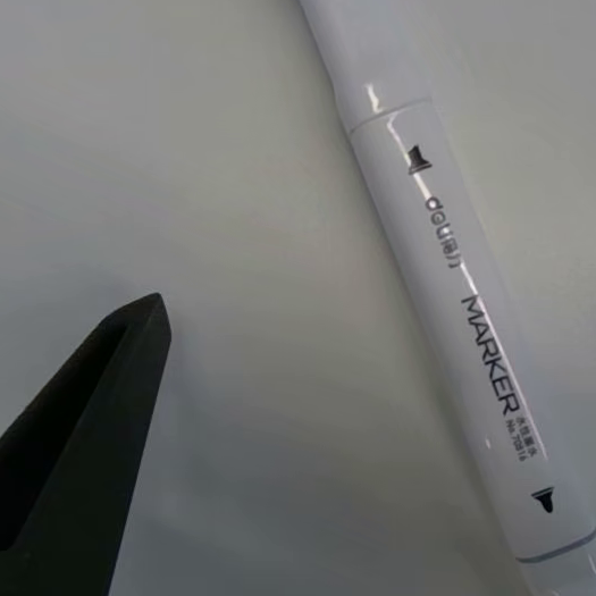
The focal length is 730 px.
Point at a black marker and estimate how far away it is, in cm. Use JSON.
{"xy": [456, 308], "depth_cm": 12.4}
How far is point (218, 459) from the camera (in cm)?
13.8
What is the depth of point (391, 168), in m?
0.12
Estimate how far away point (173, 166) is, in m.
0.14
